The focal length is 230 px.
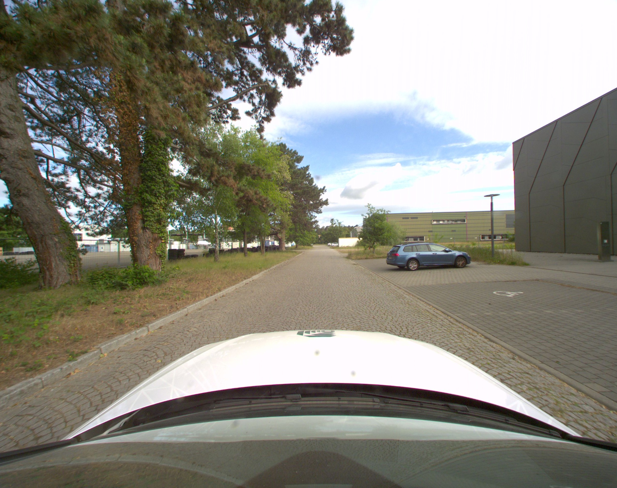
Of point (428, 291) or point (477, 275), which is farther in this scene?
point (477, 275)

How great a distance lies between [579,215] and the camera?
15874 millimetres

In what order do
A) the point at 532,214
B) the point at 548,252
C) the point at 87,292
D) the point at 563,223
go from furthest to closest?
the point at 532,214 → the point at 548,252 → the point at 563,223 → the point at 87,292

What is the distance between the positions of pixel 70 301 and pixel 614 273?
16.9 metres

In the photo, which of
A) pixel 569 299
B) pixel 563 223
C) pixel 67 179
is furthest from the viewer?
pixel 563 223

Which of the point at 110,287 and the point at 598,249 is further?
the point at 598,249

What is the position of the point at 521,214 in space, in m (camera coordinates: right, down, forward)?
(18.50, -2.50, 20.49)

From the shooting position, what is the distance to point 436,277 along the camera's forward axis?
9.92 metres

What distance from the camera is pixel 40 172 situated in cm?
673

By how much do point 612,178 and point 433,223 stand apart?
6335cm

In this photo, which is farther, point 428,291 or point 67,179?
point 67,179

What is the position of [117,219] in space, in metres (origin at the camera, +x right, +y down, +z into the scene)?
(-10.07, -1.18, 11.88)

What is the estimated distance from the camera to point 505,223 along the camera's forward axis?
7297 centimetres

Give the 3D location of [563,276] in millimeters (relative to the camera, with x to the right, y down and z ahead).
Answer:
(9353, 1243, 8629)

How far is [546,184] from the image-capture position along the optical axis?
18.3m

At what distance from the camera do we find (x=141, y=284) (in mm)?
6828

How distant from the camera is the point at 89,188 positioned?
10.1 metres

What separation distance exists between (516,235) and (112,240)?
32263mm

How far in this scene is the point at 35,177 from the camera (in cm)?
647

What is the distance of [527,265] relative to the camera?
1204 centimetres

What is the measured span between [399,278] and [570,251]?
15750mm

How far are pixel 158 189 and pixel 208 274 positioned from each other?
3.77 meters

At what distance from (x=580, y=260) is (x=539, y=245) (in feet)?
24.2
